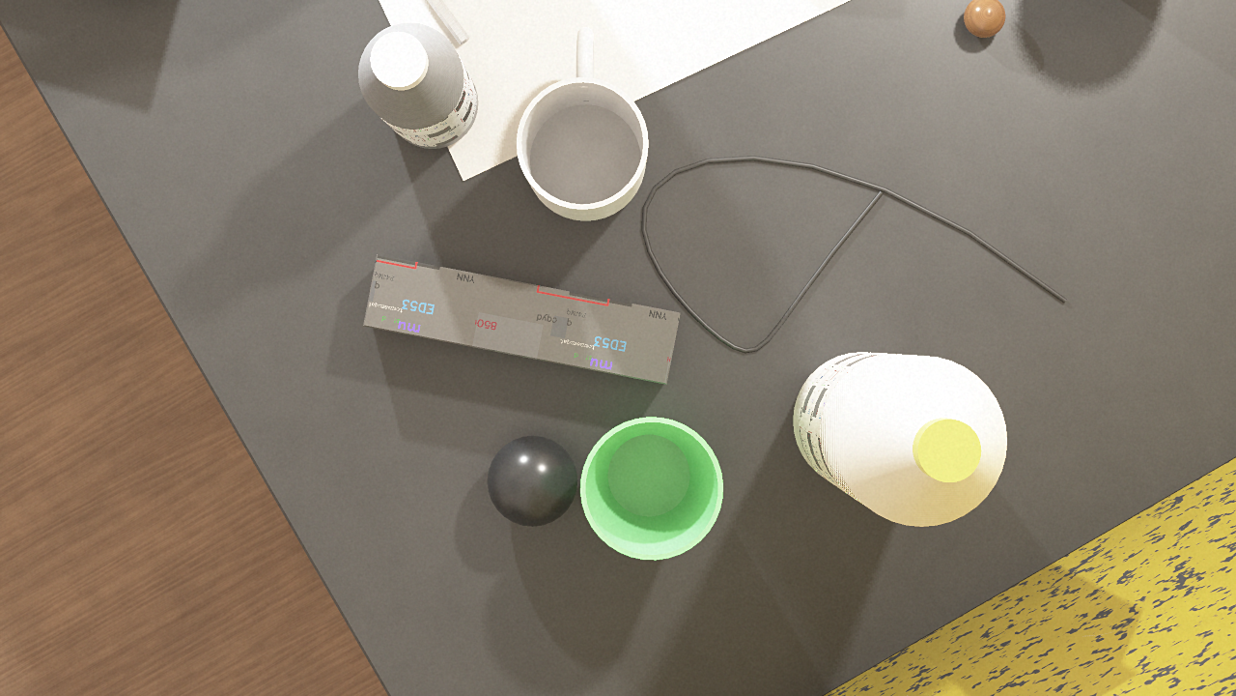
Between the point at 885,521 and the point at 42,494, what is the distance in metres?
0.99

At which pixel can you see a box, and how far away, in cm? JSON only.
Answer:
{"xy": [521, 319], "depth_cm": 112.7}

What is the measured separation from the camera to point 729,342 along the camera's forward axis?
3.828 feet

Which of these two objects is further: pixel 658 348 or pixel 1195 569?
pixel 658 348

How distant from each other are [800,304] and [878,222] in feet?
0.24

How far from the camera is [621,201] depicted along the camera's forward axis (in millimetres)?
1102

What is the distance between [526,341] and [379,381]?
4.28 inches

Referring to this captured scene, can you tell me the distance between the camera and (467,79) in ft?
3.57

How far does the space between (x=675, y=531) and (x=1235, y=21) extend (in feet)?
1.60

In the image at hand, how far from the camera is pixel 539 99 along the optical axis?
1062mm

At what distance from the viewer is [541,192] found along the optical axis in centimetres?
106.2

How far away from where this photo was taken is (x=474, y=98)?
113.6 centimetres

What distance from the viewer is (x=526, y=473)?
1.11 metres

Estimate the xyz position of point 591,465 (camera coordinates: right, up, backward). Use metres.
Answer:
(-0.016, -0.069, -1.074)

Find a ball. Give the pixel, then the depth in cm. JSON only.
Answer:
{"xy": [532, 480], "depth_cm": 111.4}

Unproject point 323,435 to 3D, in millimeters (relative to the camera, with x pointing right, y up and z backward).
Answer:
(-189, -56, -1170)

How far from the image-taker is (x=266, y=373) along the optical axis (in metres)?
1.17

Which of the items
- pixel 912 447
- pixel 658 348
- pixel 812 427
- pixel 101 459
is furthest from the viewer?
pixel 101 459

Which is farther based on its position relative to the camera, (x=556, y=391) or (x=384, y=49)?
(x=556, y=391)
